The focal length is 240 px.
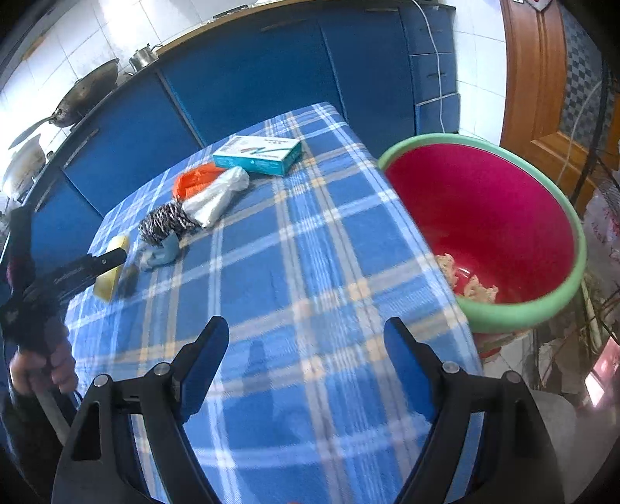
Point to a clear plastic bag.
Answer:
(219, 196)

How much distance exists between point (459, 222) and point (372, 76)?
66.3 cm

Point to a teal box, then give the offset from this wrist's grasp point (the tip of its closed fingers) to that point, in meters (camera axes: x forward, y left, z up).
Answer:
[258,155], offset (0.094, 0.051, 0.139)

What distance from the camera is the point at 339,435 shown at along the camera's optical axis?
96 millimetres

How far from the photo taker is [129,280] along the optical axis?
231 millimetres

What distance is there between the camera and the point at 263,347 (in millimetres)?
138

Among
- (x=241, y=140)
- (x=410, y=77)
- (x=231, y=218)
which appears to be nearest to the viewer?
(x=231, y=218)

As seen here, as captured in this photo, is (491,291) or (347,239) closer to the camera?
(347,239)

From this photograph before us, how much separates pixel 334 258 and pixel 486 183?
26.7 cm

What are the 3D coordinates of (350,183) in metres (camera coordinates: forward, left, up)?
(0.198, -0.037, 0.063)

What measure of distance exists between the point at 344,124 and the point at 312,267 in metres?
0.21

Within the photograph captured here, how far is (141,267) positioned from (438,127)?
1307 mm

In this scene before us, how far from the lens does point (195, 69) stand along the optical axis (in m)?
0.41

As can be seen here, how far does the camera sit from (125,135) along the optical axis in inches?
16.69

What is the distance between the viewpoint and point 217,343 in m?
0.10

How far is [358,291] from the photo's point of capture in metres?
0.14

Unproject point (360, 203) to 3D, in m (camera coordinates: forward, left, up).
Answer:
(0.181, -0.042, 0.042)

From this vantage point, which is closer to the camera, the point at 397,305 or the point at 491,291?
the point at 397,305

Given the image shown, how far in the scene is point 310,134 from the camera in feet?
0.91
